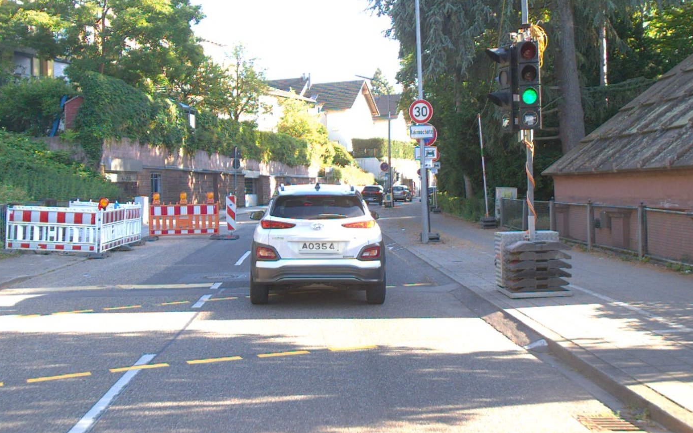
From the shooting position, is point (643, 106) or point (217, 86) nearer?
point (643, 106)

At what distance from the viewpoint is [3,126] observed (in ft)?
124

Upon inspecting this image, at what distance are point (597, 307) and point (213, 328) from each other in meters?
4.48

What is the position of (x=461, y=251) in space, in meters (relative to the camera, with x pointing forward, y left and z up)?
(18.01, -2.53, -0.73)

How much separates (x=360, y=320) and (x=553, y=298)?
2.60 metres

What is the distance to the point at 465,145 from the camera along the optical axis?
3014 cm

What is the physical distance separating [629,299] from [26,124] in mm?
33434

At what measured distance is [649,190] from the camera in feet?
55.6

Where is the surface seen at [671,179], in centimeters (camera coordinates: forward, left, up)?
(1606, -633, 69)

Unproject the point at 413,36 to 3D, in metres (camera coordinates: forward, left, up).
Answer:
(24.72, -2.02, 5.22)

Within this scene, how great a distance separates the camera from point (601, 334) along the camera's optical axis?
8.14 meters

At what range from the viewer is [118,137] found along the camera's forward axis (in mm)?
36772

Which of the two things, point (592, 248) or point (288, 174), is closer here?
point (592, 248)

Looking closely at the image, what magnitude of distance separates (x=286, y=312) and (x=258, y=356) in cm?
273

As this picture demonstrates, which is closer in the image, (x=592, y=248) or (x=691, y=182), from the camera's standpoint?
(x=691, y=182)

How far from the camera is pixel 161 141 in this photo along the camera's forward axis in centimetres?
4183

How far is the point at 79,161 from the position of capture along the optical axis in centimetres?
3561

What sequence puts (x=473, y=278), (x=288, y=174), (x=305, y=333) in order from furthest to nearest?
(x=288, y=174), (x=473, y=278), (x=305, y=333)

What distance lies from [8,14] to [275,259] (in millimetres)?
37469

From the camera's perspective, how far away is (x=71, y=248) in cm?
1900

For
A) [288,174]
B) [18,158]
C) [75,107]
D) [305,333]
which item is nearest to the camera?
[305,333]

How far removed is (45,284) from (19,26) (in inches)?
1160

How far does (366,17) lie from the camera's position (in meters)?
28.7
